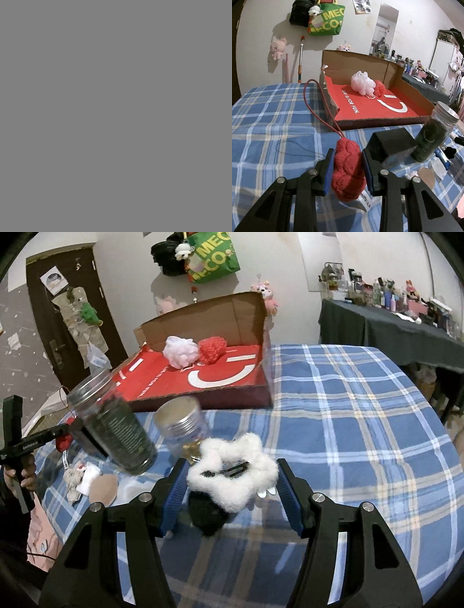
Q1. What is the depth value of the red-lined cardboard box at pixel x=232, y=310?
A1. That's 0.378m.

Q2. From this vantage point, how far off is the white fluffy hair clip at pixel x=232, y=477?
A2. Maybe 0.115m.

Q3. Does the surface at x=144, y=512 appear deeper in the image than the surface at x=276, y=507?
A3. no

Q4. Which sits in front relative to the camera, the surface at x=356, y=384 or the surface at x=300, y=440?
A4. It looks like the surface at x=300, y=440 is nearer.

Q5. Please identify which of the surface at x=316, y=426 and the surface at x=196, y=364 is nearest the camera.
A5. The surface at x=316, y=426, it seems.

